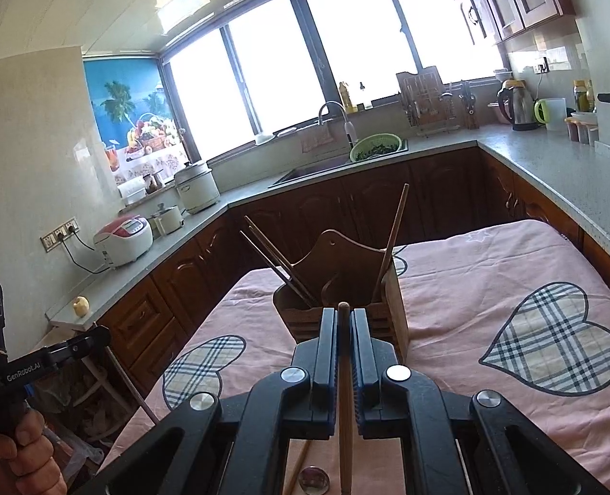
Compute the depth of the surface at (94, 300) in camera coordinates. Measure in metres. Leave out the unit. 1.001
Give an estimate of the distance between the wooden utensil holder @ (349, 290) and the light wooden chopstick @ (345, 429). Measure in metres. Leave out the unit. 0.271
I'm trying to tell which is farther from the camera, the wooden utensil holder @ (349, 290) or the surface at (412, 191). surface at (412, 191)
how far apart the spoon @ (314, 482) and the surface at (461, 154)
Measure in metres. Leave out the unit. 1.401
How far back from the lens is the light wooden chopstick @ (345, 429) (metres)? Leave out the unit. 0.104
Along the viewing direction, how far away is the spoon @ (314, 482) (metres)? Leave out the unit. 0.240
